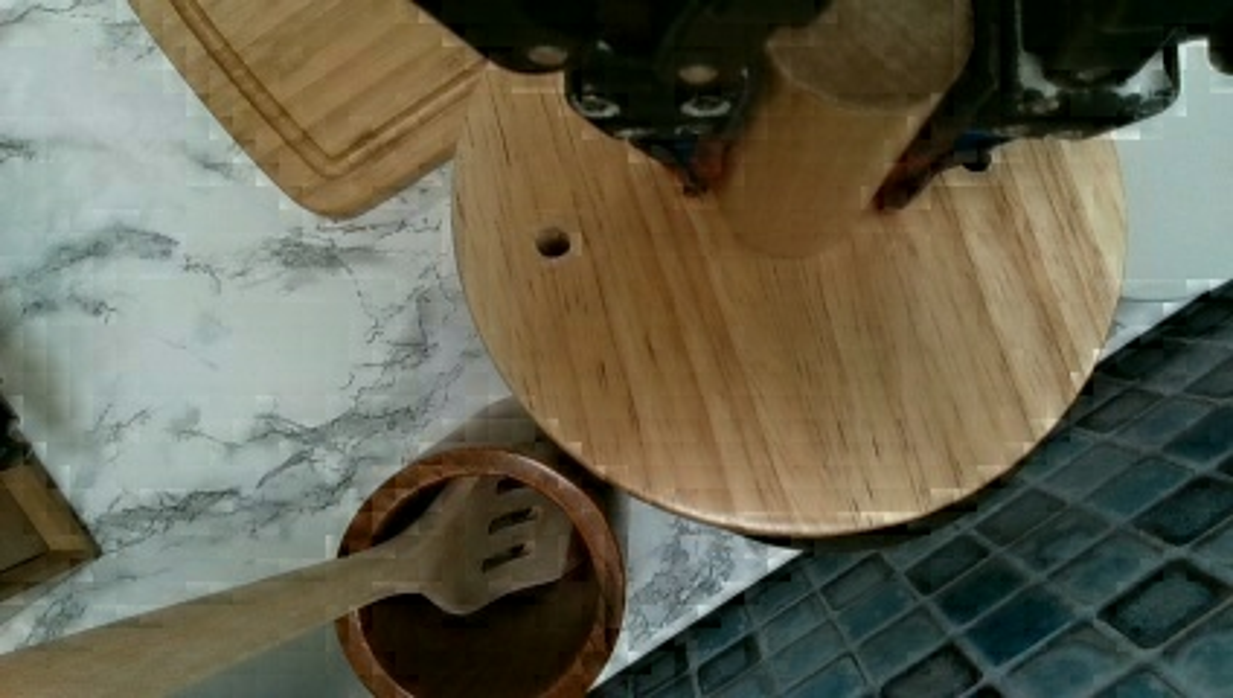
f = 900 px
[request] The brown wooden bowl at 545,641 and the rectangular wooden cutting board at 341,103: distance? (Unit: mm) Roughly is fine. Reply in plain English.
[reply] I get 243 mm.
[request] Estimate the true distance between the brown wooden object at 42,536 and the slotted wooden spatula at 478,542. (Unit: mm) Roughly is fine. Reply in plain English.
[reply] Best guess: 215 mm.
